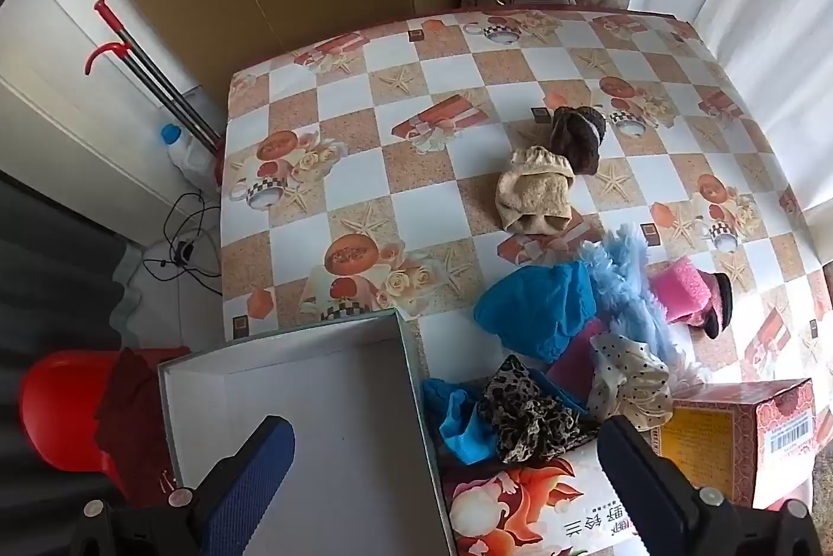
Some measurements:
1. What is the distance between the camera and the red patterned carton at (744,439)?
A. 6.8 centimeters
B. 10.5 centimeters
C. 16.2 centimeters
C
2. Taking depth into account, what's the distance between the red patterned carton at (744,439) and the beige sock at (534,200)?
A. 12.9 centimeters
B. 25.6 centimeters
B
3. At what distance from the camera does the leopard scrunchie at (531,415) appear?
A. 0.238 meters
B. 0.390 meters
A
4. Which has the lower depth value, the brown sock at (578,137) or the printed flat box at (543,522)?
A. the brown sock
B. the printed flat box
B
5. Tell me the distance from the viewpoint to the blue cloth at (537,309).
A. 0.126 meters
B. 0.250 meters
B
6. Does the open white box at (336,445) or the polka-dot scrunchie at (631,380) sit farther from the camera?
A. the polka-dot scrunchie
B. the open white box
B
